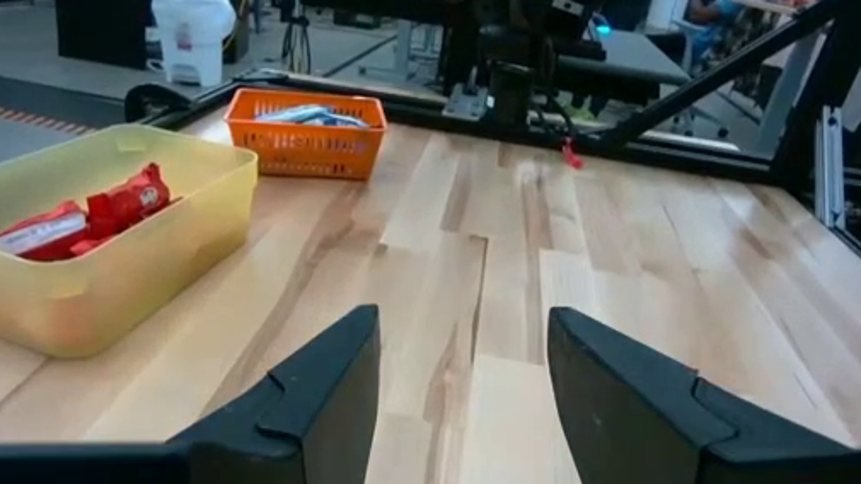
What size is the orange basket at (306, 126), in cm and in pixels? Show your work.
True span ≈ 13.9 cm
Edge pixels: (231, 129), (383, 140)
Apparent span = √((383 - 231)² + (140 - 129)²) = 152 px
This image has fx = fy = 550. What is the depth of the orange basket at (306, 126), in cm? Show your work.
Distance from the camera = focal length × true span / apparent span = 550 × 13.9 / 152 = 50.3 cm
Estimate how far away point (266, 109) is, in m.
0.60
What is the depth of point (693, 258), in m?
0.49
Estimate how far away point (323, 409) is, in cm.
6.5
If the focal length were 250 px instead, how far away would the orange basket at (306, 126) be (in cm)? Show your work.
Distance from the camera = focal length × true span / apparent span = 250 × 13.9 / 152 = 22.9 cm
